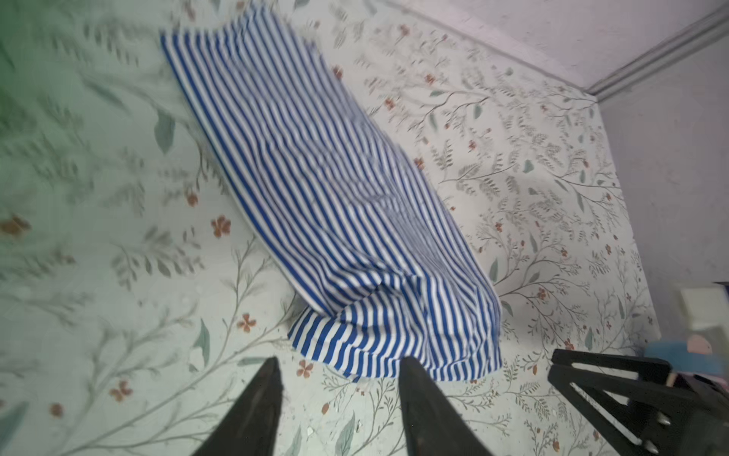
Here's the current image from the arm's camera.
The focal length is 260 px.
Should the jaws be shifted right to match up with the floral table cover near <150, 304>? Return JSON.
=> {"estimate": false}
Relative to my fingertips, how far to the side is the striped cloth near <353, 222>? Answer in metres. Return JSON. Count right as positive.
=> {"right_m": 0.011}
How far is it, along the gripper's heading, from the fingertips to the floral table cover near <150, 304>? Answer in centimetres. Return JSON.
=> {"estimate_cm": 8.8}
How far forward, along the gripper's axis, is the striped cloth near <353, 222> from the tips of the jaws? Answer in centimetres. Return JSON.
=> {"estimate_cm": 17.2}
